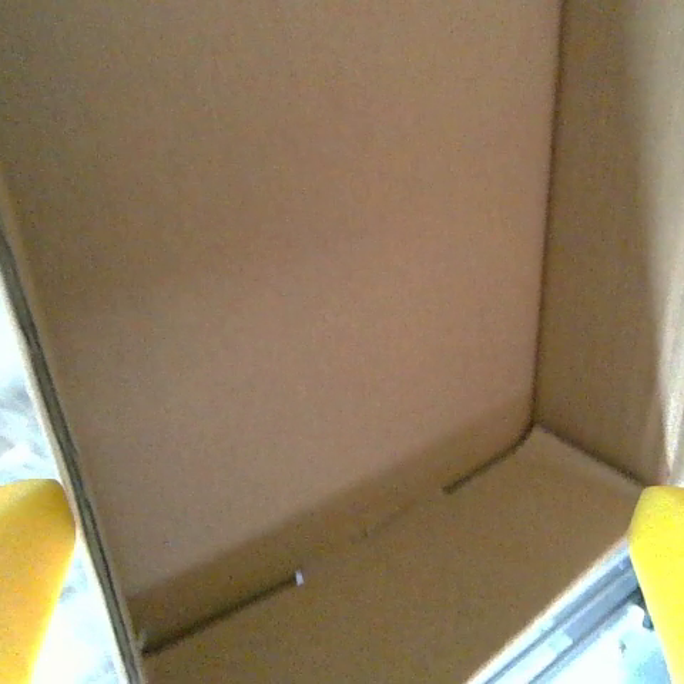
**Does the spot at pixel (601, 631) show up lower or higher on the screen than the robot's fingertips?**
The spot at pixel (601, 631) is lower in the shot.

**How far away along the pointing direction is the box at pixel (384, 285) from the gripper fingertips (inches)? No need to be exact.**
Ignoring sideways offset, the box is ahead of the fingertips along the gripper's axis by 3 inches.

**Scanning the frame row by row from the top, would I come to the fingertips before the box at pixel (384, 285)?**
No.

